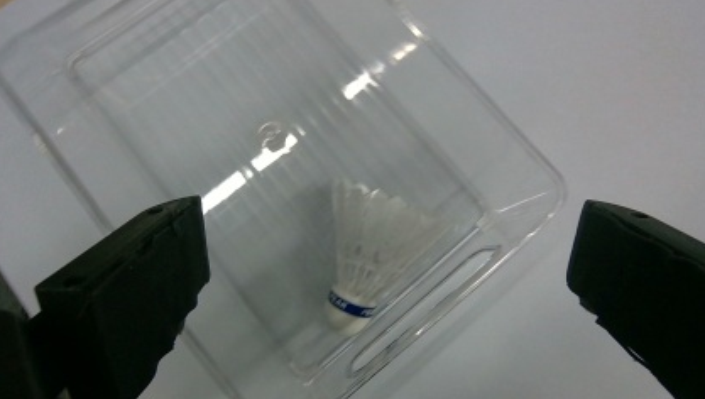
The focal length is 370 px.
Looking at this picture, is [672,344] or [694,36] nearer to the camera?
[672,344]

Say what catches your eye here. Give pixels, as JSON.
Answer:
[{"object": "white shuttlecock", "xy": [372, 249]}]

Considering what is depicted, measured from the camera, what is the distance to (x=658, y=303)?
0.218 feet

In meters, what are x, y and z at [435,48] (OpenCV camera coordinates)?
(0.055, -0.101, 0.243)

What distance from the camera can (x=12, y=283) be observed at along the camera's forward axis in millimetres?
216

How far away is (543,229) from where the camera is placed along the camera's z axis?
226mm

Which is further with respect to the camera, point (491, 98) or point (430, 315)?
point (491, 98)

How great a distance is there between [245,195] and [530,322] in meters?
0.187

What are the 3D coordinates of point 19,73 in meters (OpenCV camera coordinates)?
(-0.214, -0.081, 0.234)

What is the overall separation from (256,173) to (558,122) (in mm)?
197

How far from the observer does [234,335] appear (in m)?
0.213

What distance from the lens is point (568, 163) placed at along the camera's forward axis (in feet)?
0.763

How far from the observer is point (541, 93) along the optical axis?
0.784 feet

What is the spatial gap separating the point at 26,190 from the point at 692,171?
41.9 centimetres

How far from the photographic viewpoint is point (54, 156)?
0.227 metres

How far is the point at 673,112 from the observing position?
23.9cm

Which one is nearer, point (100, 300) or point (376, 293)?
point (100, 300)

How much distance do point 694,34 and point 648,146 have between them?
0.292ft
